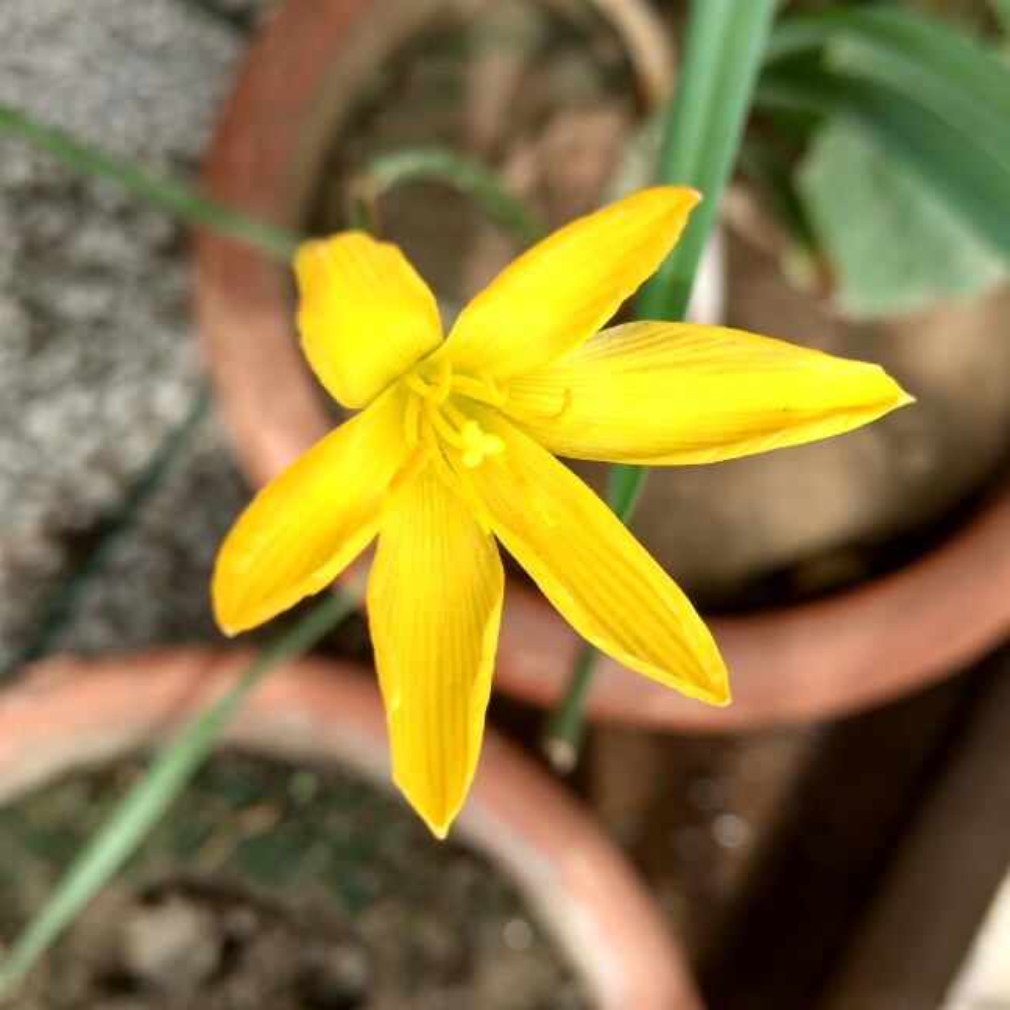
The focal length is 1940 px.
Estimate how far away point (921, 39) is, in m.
0.18
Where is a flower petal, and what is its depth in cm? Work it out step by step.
Position in the image: (692, 395)
Edge pixels: (502, 407), (911, 398)
Size in pixels = sqrt((911 - 502)^2 + (407 - 398)^2) = 409 px
Physical size ≈ 3.3 cm
Depth = focal length * physical size / size in pixels = 1940 * 3.3 / 409 = 15.7 cm
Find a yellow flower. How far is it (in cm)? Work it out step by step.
Position in the image: (504, 468)
Edge pixels: (228, 632), (714, 328)
Size in pixels = sqrt((714 - 228)^2 + (632 - 328)^2) = 573 px
Physical size ≈ 4.6 cm
Depth = focal length * physical size / size in pixels = 1940 * 4.6 / 573 = 15.6 cm
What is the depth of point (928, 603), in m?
0.23
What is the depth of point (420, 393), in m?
0.16
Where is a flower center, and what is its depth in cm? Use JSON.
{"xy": [451, 413], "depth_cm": 16.5}
